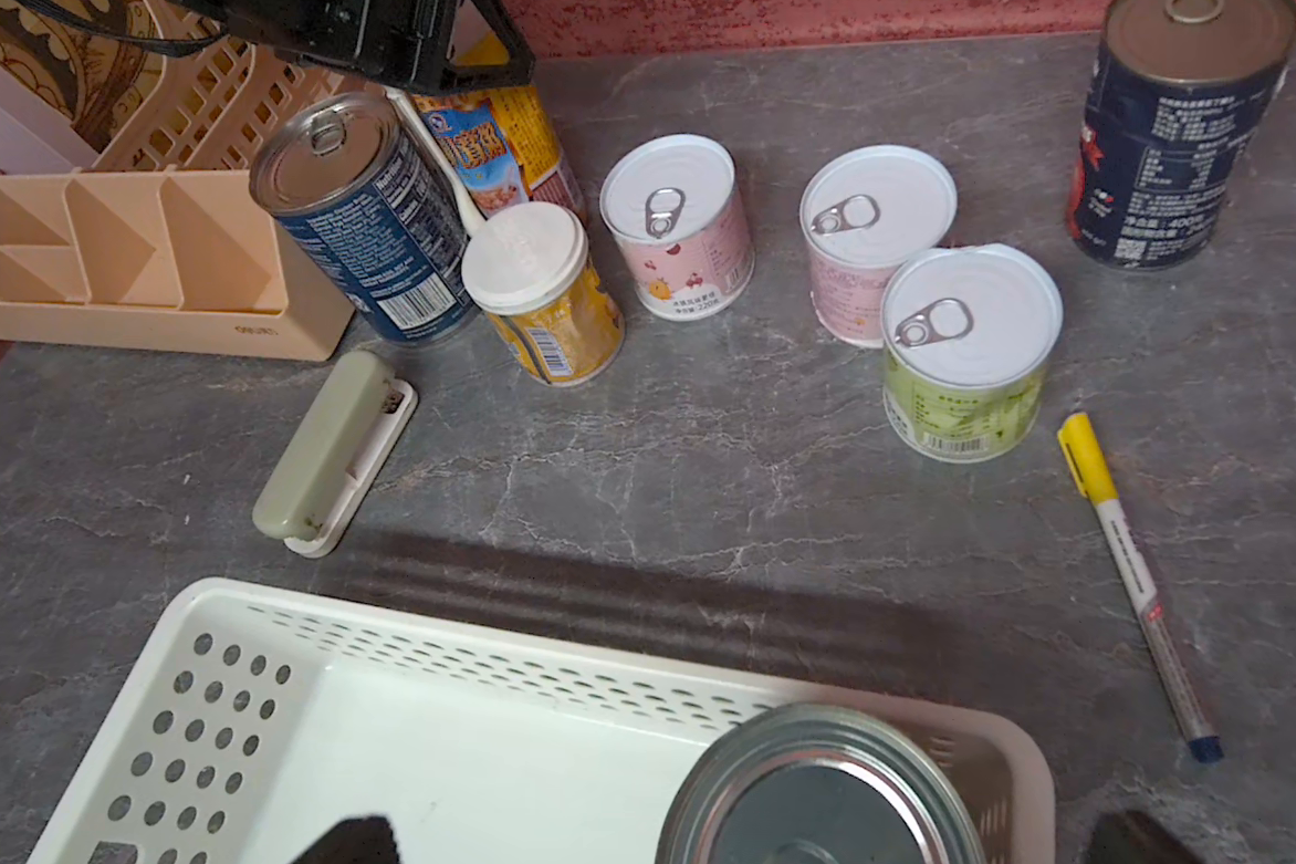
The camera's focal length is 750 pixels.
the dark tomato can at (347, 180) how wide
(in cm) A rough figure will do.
8 cm
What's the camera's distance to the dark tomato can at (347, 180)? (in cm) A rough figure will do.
38 cm
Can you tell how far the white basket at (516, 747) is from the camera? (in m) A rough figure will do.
0.33 m
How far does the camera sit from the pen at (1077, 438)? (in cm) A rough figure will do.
34 cm
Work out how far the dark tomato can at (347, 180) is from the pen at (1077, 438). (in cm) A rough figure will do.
38 cm
